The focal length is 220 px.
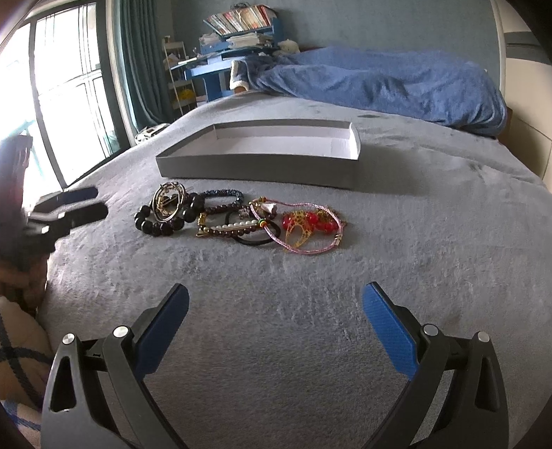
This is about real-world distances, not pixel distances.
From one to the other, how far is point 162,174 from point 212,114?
0.478m

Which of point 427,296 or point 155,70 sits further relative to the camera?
point 155,70

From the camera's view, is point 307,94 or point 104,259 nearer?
point 104,259

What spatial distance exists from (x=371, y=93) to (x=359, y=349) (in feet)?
3.226

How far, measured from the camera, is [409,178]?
25.5 centimetres

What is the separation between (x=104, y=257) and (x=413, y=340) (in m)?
0.264

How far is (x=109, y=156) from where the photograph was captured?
5.235 feet

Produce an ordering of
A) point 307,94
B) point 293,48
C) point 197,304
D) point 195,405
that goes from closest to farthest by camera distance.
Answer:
point 195,405
point 197,304
point 307,94
point 293,48

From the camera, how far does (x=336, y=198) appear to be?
0.748ft

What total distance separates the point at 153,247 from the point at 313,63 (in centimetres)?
130.2

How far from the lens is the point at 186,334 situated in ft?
0.383

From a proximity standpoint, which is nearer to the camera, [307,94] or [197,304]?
[197,304]

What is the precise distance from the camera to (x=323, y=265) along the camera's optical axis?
157 millimetres

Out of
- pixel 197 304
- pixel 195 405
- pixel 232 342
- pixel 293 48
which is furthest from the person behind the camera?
pixel 293 48

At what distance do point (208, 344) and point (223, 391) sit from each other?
0.105 ft

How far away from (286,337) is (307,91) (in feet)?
3.427

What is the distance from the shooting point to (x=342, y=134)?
36.6 cm

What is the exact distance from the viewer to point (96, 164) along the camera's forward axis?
4.910 ft

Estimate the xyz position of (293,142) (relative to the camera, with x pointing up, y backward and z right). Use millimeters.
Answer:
(147, -369, 32)

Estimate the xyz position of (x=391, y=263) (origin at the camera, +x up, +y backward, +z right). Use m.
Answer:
(-0.030, -0.152, 0.091)

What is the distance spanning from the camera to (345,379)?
3.52 inches

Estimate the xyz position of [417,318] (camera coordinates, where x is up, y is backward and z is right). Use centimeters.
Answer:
(-6.2, -11.1, 9.4)

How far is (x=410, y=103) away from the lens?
0.671 meters
